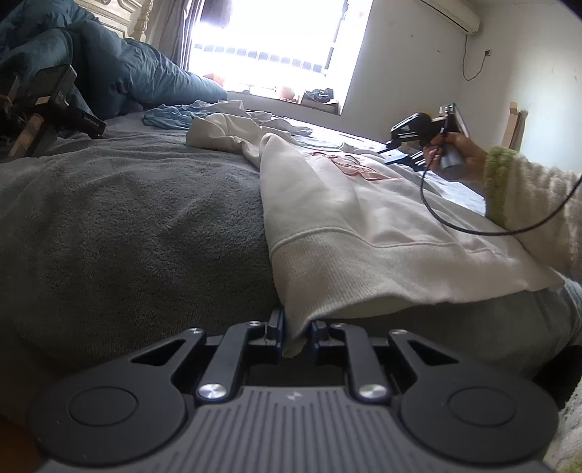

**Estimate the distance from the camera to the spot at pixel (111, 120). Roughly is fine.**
0.5 m.

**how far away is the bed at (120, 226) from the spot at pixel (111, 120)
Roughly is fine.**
0.6 m.

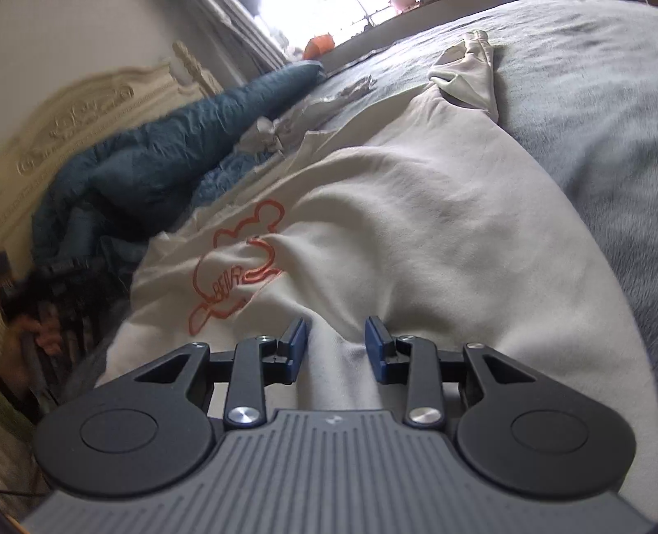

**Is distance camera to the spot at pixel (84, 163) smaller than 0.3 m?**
No.

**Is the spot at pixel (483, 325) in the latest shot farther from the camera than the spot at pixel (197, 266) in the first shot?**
No.

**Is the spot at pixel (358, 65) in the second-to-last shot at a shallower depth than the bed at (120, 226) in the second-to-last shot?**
No.

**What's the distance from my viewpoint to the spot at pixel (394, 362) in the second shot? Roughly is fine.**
0.1 m.

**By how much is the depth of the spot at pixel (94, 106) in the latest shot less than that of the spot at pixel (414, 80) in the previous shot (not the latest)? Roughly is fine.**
1.1 m.

